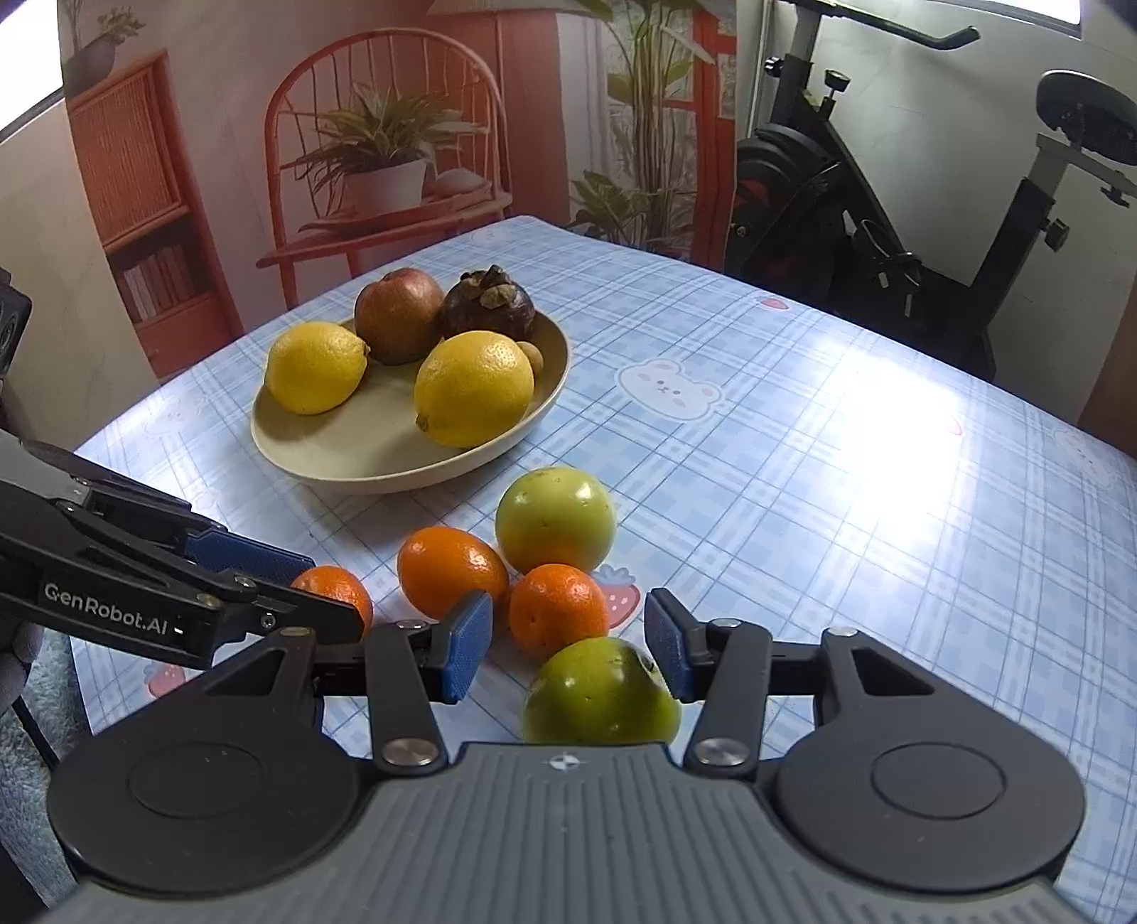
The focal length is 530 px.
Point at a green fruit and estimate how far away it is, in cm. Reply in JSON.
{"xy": [554, 514], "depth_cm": 19.5}
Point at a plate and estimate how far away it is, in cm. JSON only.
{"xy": [364, 447], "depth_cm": 28.2}
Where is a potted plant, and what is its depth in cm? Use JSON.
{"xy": [376, 152], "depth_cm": 72.4}
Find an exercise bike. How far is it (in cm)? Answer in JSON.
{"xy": [815, 239], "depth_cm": 95.9}
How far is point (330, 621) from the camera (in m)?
0.160
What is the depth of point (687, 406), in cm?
30.1
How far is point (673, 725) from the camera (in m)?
0.121
